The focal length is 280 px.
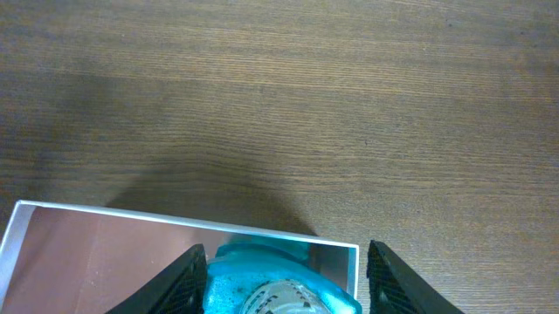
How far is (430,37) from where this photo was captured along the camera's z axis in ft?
1.06

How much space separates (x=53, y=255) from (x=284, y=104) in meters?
0.22

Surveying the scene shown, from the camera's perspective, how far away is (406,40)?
0.32 m

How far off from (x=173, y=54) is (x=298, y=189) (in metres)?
0.18

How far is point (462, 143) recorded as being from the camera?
0.29 meters

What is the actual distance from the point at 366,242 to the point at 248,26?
0.25 meters

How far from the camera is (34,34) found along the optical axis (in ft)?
0.89

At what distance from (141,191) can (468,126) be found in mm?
335

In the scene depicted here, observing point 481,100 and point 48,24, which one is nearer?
point 48,24

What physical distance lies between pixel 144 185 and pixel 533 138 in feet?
1.32

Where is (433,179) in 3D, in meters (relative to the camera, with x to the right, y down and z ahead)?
(0.157, 0.023, 0.282)

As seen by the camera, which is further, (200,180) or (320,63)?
(320,63)

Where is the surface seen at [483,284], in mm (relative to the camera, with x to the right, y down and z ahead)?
(194, 121, 263)

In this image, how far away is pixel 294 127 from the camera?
0.916 feet

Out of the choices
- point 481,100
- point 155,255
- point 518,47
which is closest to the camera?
point 155,255

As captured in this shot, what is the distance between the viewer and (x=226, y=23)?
298mm

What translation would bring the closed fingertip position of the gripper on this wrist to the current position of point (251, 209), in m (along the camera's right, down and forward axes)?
(-0.023, 0.014, 0.161)

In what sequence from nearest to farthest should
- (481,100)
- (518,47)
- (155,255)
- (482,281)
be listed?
(155,255) → (482,281) → (481,100) → (518,47)

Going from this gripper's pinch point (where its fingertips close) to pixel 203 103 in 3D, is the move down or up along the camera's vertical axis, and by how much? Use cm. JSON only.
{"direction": "up", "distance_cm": 8.6}

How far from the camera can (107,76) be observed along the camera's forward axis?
27.1 centimetres

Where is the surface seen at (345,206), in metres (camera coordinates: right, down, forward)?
(0.064, 0.047, 0.267)

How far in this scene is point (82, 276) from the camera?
227mm

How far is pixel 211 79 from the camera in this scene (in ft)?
0.93

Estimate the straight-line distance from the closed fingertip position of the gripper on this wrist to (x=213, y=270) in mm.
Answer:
37

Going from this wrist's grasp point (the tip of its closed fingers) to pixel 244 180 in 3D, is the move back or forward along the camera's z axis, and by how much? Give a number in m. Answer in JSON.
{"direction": "forward", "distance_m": 0.167}

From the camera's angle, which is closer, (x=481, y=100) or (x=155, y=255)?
(x=155, y=255)

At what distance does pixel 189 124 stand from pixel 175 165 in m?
0.04
